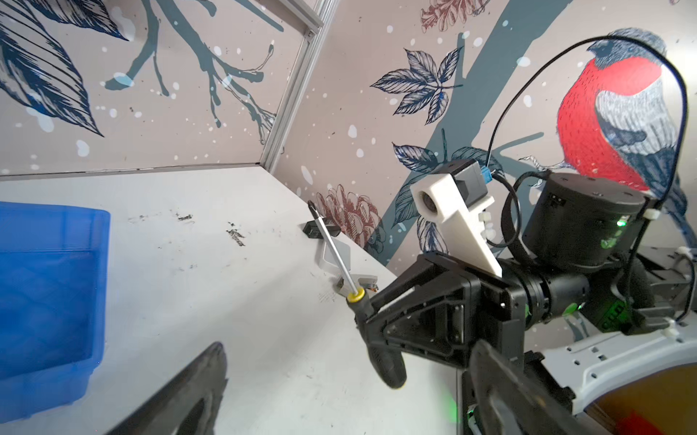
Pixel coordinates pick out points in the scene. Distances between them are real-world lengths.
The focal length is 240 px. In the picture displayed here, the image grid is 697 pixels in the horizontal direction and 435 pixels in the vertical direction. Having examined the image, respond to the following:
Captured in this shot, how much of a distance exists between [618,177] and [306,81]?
30.52 inches

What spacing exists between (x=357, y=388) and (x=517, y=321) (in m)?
0.274

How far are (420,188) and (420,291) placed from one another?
0.074m

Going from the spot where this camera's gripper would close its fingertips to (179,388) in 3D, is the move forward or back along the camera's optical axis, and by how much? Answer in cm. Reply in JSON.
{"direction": "back", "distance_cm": 2.4}

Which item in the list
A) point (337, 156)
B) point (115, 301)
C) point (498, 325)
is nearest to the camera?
point (498, 325)

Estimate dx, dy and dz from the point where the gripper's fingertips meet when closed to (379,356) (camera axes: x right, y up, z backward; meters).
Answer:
(0.024, -0.050, -0.088)

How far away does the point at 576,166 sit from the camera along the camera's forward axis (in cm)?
51.9

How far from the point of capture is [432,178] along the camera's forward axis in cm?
18.7

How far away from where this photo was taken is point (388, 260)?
2.427ft

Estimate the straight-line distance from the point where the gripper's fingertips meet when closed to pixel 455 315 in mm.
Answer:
119

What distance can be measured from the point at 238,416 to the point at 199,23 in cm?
60.9

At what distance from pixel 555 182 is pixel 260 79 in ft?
2.238

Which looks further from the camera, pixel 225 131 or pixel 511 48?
pixel 225 131

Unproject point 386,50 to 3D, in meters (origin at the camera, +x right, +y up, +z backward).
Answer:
(0.101, 0.391, -0.628)

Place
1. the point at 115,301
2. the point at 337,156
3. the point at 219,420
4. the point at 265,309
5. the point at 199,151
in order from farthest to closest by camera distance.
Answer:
the point at 337,156, the point at 199,151, the point at 265,309, the point at 115,301, the point at 219,420

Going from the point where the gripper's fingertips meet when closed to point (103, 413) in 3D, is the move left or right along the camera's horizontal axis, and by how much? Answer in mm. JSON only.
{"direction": "left", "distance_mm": 215}

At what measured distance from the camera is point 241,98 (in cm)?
63.8

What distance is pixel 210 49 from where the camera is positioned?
0.512m

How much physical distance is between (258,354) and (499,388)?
0.320 meters

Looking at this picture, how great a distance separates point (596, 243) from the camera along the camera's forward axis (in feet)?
0.614

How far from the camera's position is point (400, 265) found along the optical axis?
0.728 meters

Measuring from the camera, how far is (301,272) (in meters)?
0.487

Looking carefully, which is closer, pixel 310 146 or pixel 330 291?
pixel 330 291

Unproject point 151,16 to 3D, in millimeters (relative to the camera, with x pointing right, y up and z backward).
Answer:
(-329, 309, -410)

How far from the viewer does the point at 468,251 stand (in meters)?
0.198

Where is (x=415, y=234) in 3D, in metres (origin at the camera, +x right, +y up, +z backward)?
(0.194, -0.057, -0.691)

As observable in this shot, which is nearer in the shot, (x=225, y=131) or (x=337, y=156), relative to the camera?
(x=225, y=131)
